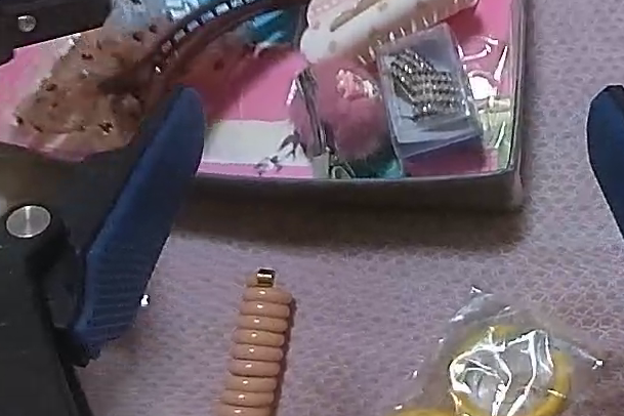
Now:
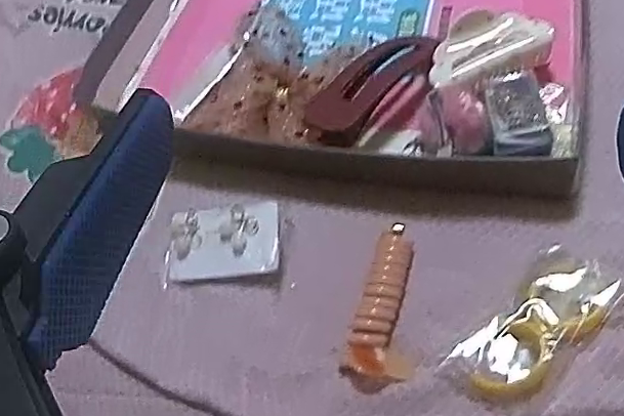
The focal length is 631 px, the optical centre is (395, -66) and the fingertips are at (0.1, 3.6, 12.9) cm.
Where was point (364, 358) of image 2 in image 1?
out of view
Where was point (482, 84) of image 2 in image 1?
[374, 52]
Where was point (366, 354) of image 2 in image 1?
out of view
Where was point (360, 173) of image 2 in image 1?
[225, 192]
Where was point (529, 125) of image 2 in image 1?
[444, 112]
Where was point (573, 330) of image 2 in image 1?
out of view
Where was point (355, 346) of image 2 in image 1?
out of view
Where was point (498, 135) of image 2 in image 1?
[400, 129]
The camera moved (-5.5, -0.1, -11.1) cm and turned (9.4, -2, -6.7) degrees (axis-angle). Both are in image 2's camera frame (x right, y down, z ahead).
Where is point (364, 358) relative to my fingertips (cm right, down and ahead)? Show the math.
Match in image 1: out of view, so can't triangulate
Estimated depth ≈ 23.0 cm
Right of the camera ≈ -1.3 cm
Down from the camera ≈ 18.5 cm
From the fingertips = (right, down, depth) - fingertips = (-1.3, 18.5, 23.0) - (0.1, 3.6, 12.9) = (-1.4, 14.9, 10.1) cm
Between the fingers? no
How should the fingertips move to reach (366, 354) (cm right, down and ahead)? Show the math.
Match in image 1: out of view, so can't triangulate
Estimated depth ≈ 23.2 cm
Right of the camera ≈ -1.3 cm
Down from the camera ≈ 18.4 cm
From the fingertips = (right, down, depth) - fingertips = (-1.3, 18.4, 23.2) - (0.1, 3.6, 12.9) = (-1.4, 14.8, 10.3) cm
Between the fingers? no
